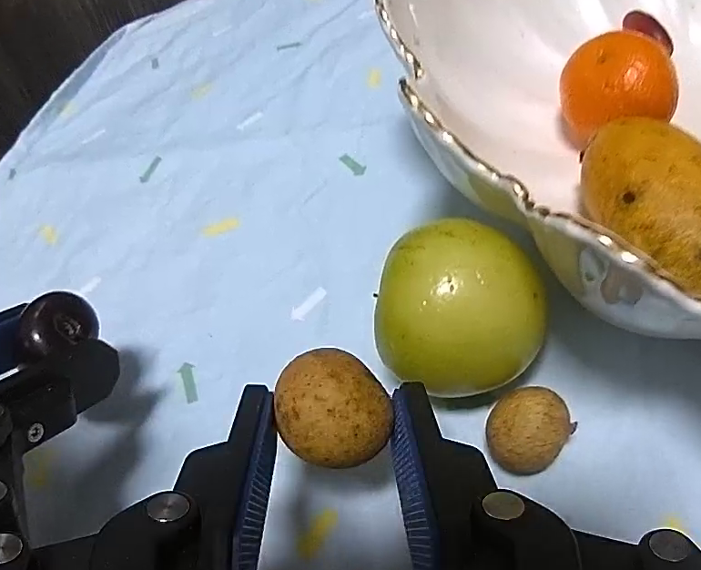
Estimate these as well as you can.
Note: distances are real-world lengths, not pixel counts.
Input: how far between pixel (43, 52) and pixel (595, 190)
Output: 0.475 m
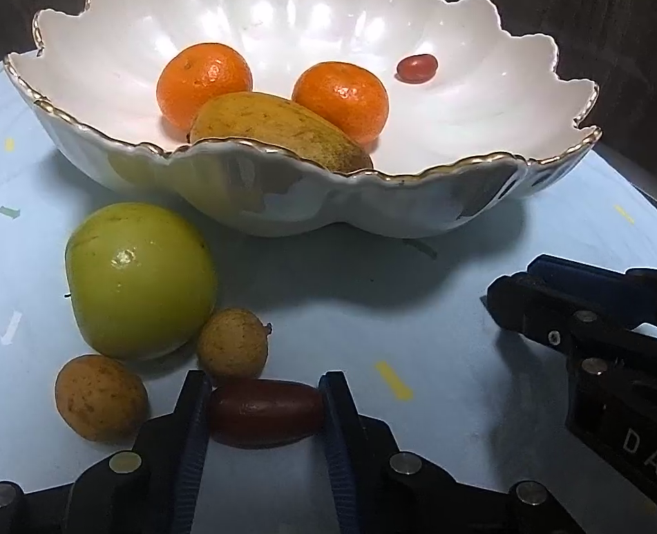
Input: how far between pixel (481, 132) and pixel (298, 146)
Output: 0.126 m
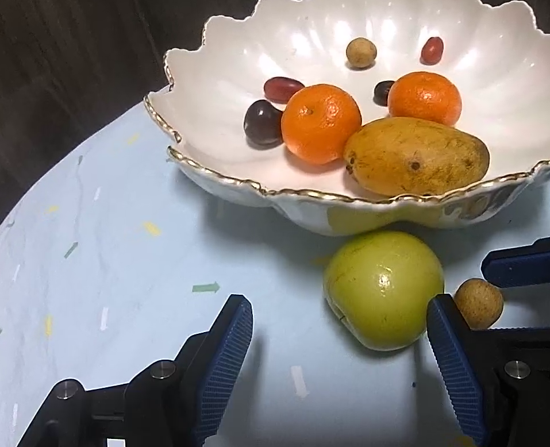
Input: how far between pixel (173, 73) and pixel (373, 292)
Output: 0.189 m
